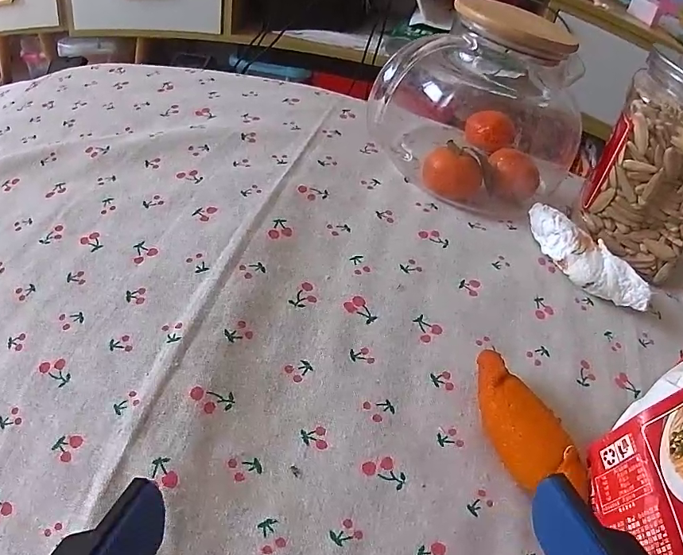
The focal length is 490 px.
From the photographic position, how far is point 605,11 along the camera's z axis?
0.63 metres

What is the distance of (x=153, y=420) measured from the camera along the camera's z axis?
0.19 meters

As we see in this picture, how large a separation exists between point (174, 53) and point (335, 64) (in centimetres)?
34.1

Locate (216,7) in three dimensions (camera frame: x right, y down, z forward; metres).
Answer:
(-0.227, -0.506, 0.789)

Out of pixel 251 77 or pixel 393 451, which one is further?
pixel 251 77

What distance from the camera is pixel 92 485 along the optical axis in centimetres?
16.5

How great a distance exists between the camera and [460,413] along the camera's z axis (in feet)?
0.71

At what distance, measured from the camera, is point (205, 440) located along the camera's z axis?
18.9cm

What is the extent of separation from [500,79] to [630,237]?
5.46 inches

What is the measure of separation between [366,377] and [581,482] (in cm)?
10.9

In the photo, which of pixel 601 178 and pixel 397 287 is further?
pixel 601 178

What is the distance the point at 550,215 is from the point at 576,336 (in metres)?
0.08

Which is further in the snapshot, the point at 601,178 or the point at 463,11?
the point at 601,178

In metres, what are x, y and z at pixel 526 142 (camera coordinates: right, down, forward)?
(0.118, -0.091, 0.295)

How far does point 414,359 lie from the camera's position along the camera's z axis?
0.23 meters

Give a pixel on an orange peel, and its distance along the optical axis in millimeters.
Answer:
(521,424), 195 millimeters

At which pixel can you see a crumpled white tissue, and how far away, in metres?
[588, 258], 0.271 metres

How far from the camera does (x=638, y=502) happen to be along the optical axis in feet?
0.51

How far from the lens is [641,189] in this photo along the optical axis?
27.5 centimetres
